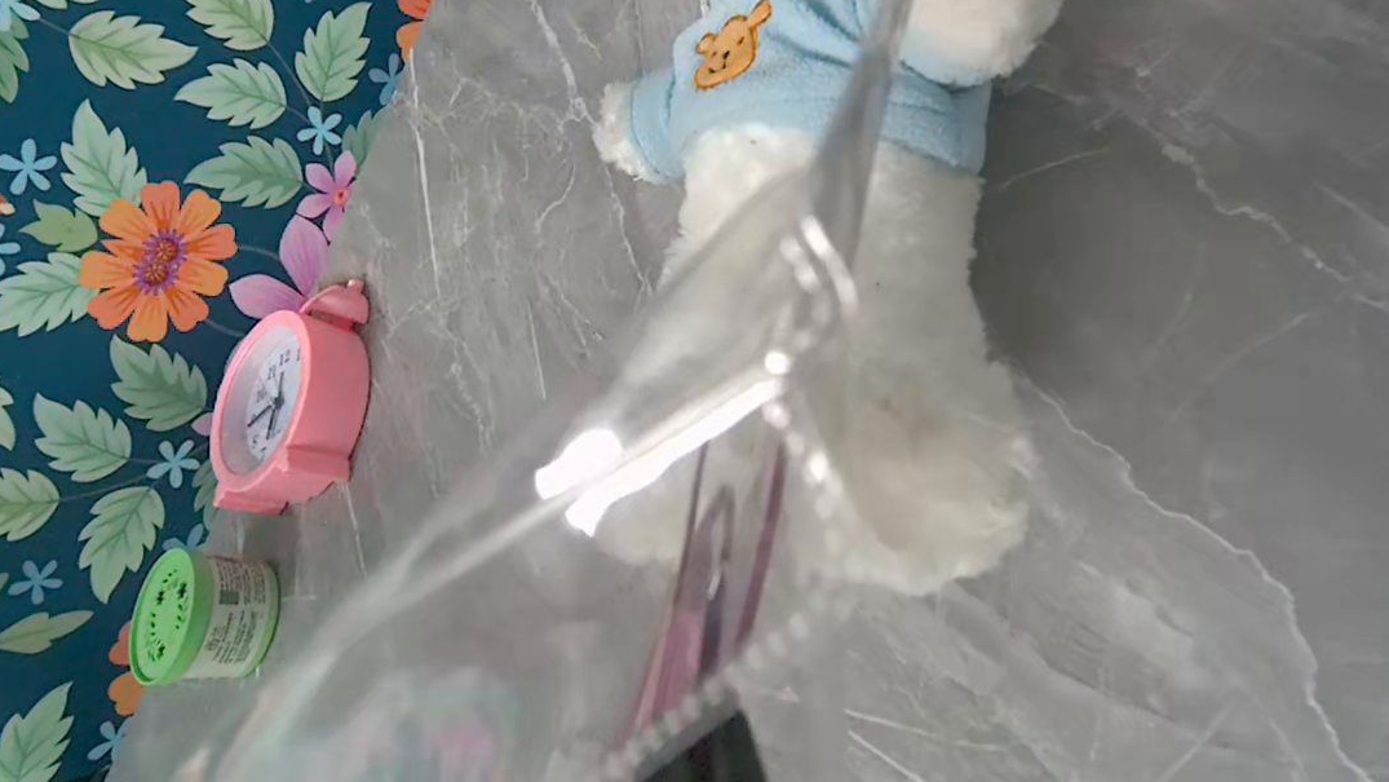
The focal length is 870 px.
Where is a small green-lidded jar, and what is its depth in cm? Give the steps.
Pixel: (202, 630)
Endpoints: (135, 612), (274, 633)
Size in pixels = sqrt((274 - 135)^2 + (633 - 612)^2) = 141 px
Physical size ≈ 8.2 cm
Depth = focal length * physical size / size in pixels = 870 * 8.2 / 141 = 50.6 cm
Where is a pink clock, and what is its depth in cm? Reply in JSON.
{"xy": [296, 376], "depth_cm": 51.6}
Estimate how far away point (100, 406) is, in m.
0.604
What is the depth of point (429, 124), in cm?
59.0
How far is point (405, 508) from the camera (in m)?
0.480
